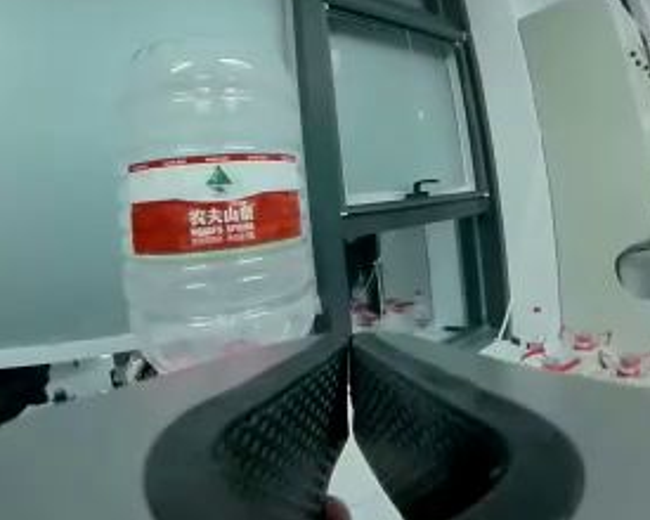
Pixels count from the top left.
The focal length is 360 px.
Depth reading at the bottle at (216, 213), in inches? No need to be exact.
14
camera to the point at (209, 301) distance pls
I need it in inches. No need to be exact.
15
How far is the bottle at (216, 213) away from the point at (336, 251), in inches? No need to be exact.
30
